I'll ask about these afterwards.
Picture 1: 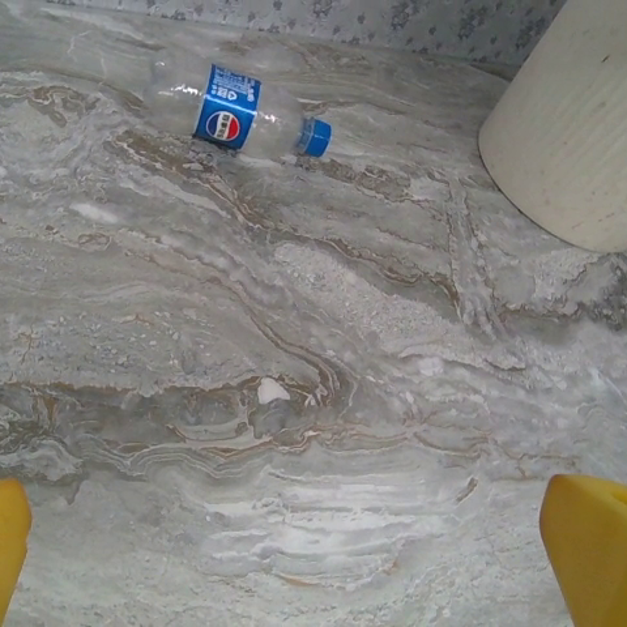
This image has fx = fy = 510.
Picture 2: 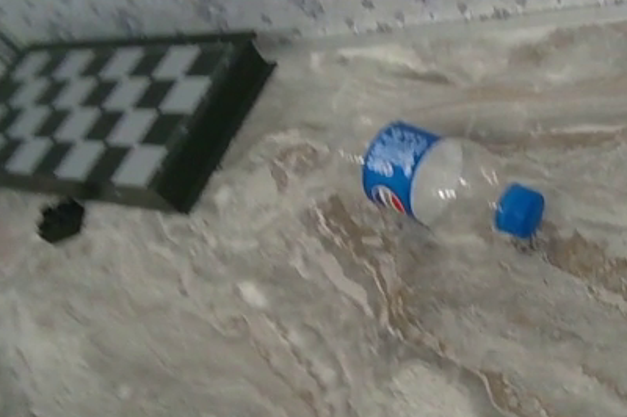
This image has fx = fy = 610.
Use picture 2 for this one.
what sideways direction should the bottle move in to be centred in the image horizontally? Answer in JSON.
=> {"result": "left"}
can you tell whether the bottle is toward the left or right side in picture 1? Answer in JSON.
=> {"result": "left"}
